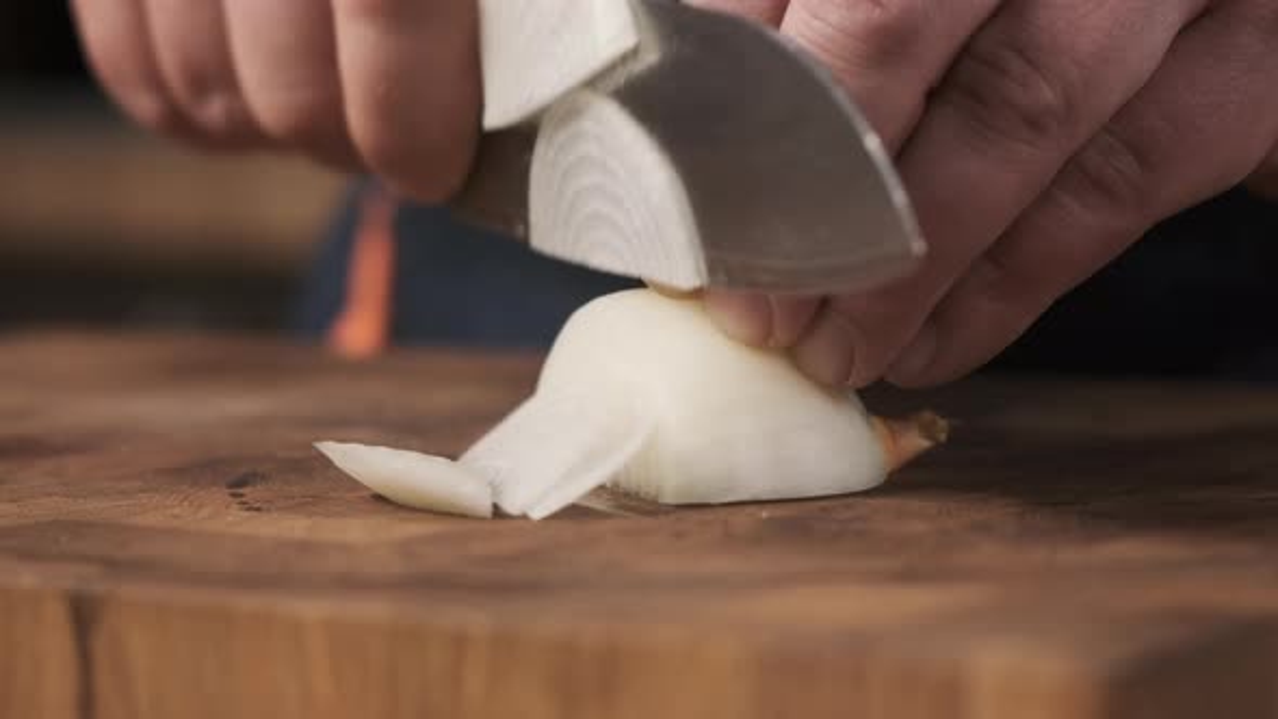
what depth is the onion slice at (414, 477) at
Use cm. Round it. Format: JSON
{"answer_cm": 44}
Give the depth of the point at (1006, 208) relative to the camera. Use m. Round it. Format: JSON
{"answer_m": 0.45}
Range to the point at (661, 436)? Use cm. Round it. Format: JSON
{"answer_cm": 44}
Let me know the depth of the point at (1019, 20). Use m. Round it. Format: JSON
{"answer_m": 0.44}
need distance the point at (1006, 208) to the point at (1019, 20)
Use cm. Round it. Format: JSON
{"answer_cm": 3}
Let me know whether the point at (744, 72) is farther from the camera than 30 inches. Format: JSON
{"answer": false}
